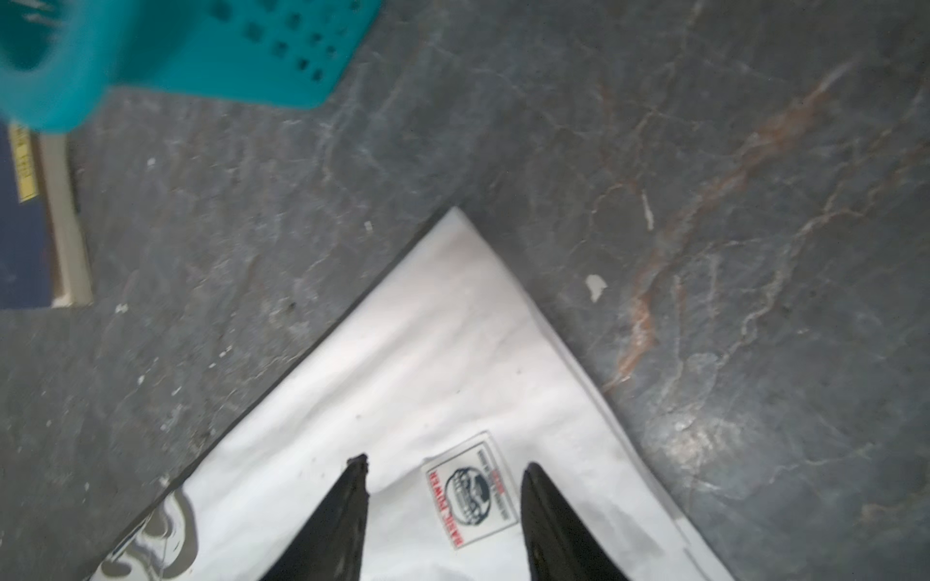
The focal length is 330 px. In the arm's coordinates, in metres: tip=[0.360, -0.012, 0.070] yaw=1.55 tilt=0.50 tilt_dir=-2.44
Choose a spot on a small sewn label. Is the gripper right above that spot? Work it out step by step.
Small sewn label: pixel (470, 490)
Spot straight below the gripper: (490, 387)
Gap right in the picture ≈ -0.010 m
Gap up in the picture ≈ -0.052 m
Picture right, in the arm's axes = (cos(yaw), sin(yaw)) = (cos(1.55), sin(1.55)) = (0.021, 1.000)
Picture up, in the arm's axes = (-sin(yaw), cos(yaw)) = (-1.000, 0.021)
Move = gap right · picture right + gap up · picture up = -0.010 · (0.021, 1.000) + (-0.052) · (-1.000, 0.021) = (0.052, -0.011) m
Goal = tip + move = (0.360, -0.012) + (0.052, -0.011) = (0.412, -0.023) m
Distance to move = √(0.052² + (-0.011)²) = 0.053 m
Lined up (within 0.02 m)? 0.053 ≥ 0.02, so no
